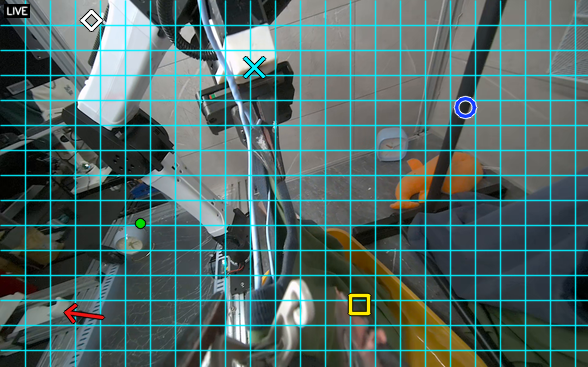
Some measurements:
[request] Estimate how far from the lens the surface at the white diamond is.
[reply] 46.3cm
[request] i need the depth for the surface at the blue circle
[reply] 34.4cm
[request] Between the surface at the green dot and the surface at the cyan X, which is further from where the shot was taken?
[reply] The surface at the green dot
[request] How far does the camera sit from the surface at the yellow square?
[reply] 34.6cm
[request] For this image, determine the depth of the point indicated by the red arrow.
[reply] 58.7cm
